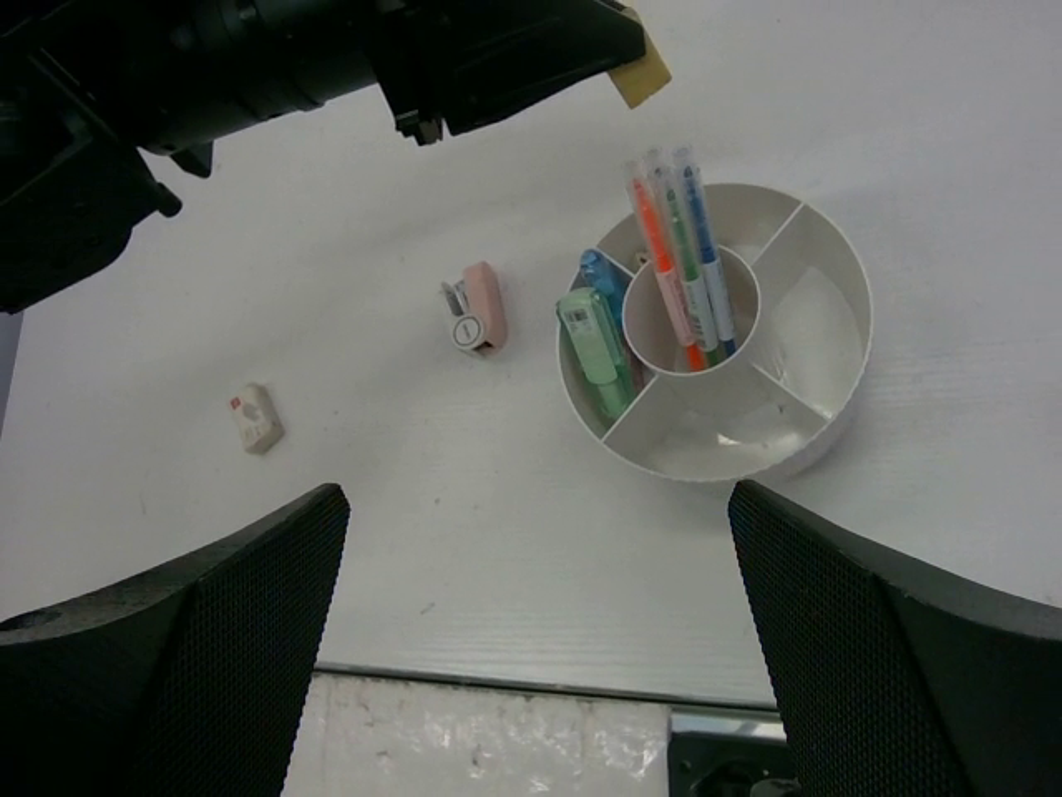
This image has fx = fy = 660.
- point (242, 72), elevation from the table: 25.0 centimetres
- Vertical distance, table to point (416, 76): 22.0 centimetres
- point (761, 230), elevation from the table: 6.3 centimetres
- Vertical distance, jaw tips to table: 25.4 centimetres
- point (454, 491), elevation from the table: 0.0 centimetres
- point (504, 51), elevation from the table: 20.5 centimetres
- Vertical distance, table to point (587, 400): 8.0 centimetres
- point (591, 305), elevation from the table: 10.7 centimetres
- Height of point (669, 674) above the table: 0.0 centimetres
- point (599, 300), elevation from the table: 10.5 centimetres
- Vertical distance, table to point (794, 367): 3.9 centimetres
